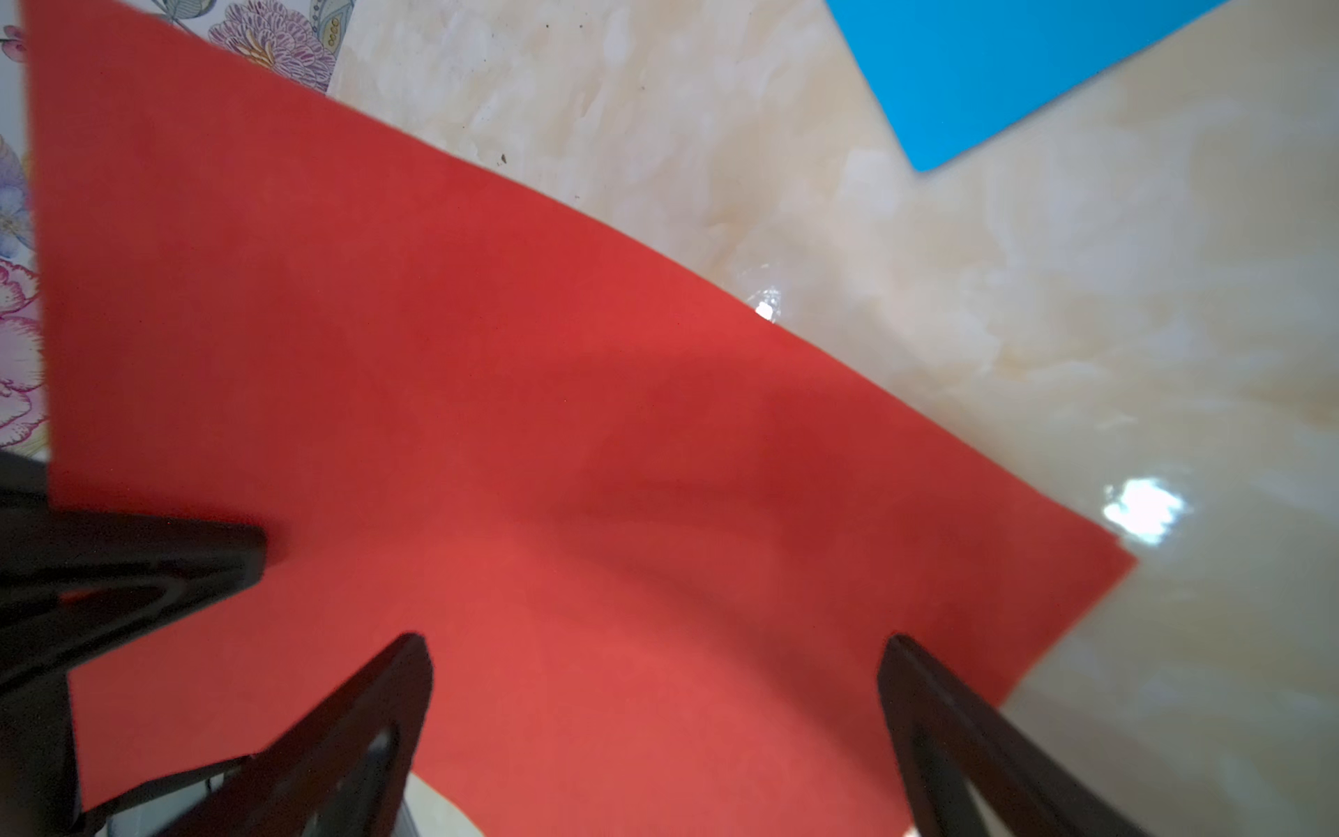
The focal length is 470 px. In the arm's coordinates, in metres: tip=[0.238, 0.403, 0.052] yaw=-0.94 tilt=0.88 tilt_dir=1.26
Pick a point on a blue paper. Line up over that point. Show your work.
Blue paper: at (964, 65)
Spot straight below the gripper: (736, 637)
Gap right in the image ≈ 0.065 m
Gap up in the image ≈ 0.128 m
Image right, in the arm's axes = (cos(yaw), sin(yaw)) = (cos(-0.94), sin(-0.94)) = (0.590, -0.808)
Image up, in the arm's axes = (-sin(yaw), cos(yaw)) = (0.808, 0.590)
Move = gap right * image right + gap up * image up = 0.065 * (0.590, -0.808) + 0.128 * (0.808, 0.590) = (0.142, 0.023) m
New position = tip + move = (0.238, 0.403) + (0.142, 0.023) = (0.380, 0.426) m
Length of the move = sqrt(0.142^2 + 0.023^2) = 0.144 m
Lined up to begin with (within 0.02 m)? 0.144 >= 0.02, so no
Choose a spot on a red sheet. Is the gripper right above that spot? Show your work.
Red sheet: at (713, 579)
Spot straight below the gripper: (736, 637)
Gap right in the image ≈ -0.006 m
Gap up in the image ≈ 0.013 m
Image right, in the arm's axes = (cos(yaw), sin(yaw)) = (cos(-0.94), sin(-0.94)) = (0.590, -0.808)
Image up, in the arm's axes = (-sin(yaw), cos(yaw)) = (0.808, 0.590)
Move = gap right * image right + gap up * image up = -0.006 * (0.590, -0.808) + 0.013 * (0.808, 0.590) = (0.007, 0.013) m
New position = tip + move = (0.238, 0.403) + (0.007, 0.013) = (0.245, 0.416) m
Length of the move = sqrt(0.007^2 + 0.013^2) = 0.015 m
Lined up (within 0.02 m)? 0.015 < 0.02, so yes
